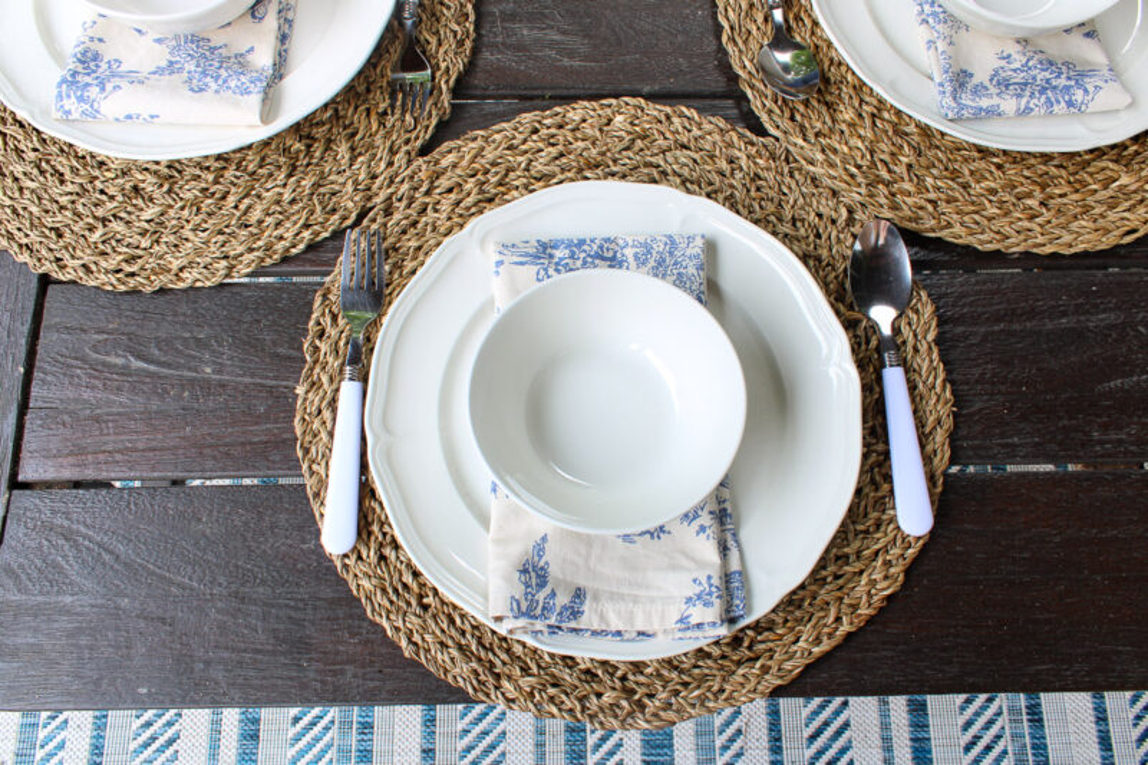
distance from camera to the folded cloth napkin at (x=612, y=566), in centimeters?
51cm
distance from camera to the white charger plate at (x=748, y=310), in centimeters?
55cm
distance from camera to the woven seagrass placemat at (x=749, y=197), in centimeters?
59cm
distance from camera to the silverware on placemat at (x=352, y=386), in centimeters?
55cm
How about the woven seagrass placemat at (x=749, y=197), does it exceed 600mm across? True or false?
false
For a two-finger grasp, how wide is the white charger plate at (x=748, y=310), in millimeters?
290mm
